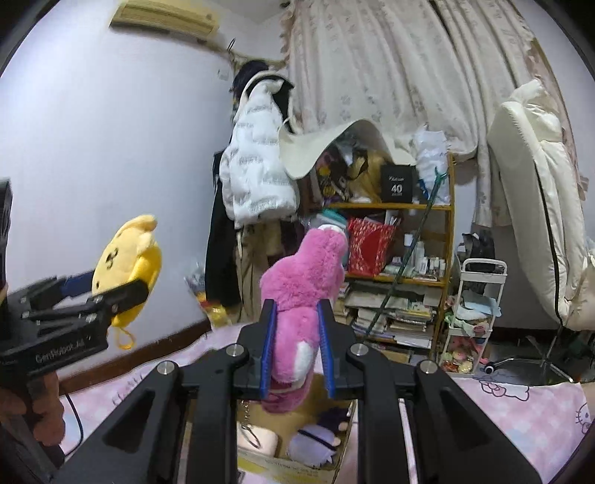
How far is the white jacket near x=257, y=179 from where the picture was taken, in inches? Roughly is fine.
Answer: The depth is 33 inches.
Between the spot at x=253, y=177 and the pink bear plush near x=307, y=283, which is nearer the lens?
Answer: The pink bear plush near x=307, y=283 is in front.
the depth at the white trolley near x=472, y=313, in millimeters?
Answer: I'd say 663 millimeters.
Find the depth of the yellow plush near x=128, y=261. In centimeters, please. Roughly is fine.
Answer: 14 centimeters, roughly.
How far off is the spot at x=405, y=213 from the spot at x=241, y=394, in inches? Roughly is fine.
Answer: About 48 inches.
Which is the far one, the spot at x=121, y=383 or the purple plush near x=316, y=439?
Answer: Farther: the spot at x=121, y=383
